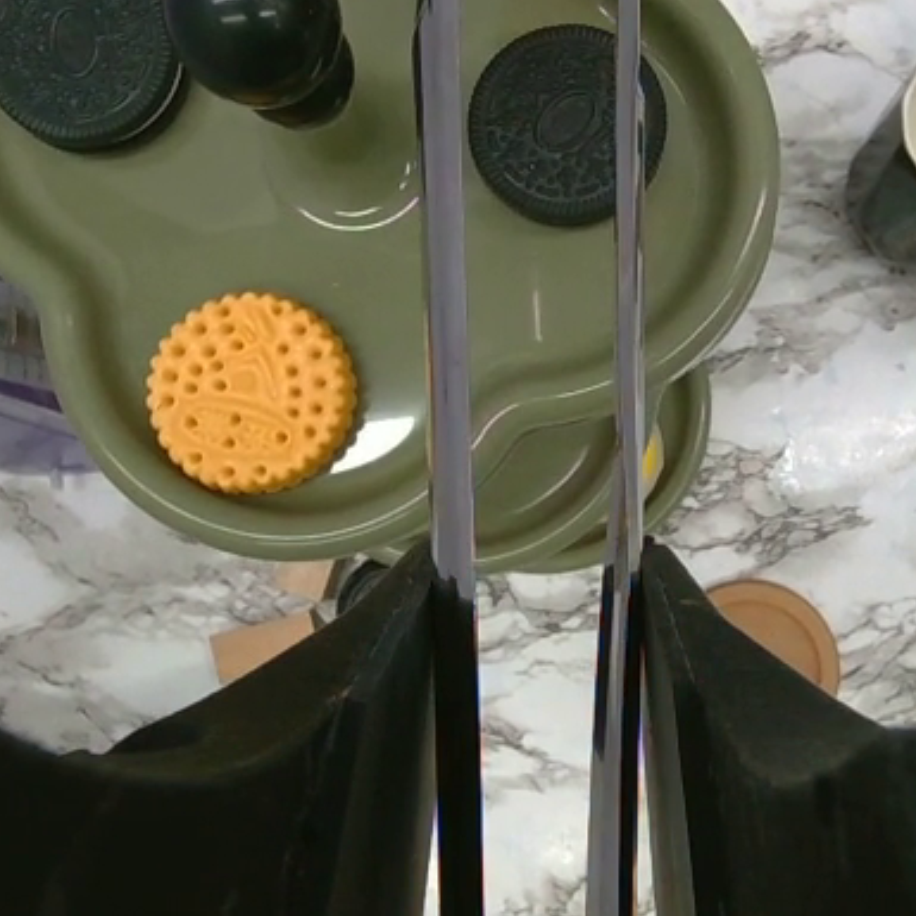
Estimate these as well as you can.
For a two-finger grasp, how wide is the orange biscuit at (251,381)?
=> 4.8 centimetres
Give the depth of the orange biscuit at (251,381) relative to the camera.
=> 21.6 centimetres
